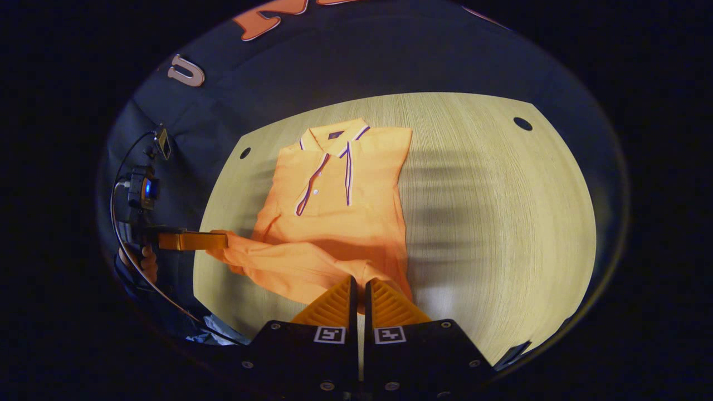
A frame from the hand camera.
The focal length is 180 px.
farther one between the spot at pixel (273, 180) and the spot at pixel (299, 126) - the spot at pixel (299, 126)
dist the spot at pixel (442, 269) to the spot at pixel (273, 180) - 374 millimeters
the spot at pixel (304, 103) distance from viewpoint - 443 millimeters
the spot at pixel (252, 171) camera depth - 430 millimeters
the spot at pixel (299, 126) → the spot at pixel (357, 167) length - 287 millimeters
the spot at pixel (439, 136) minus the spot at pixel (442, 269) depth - 90 millimeters
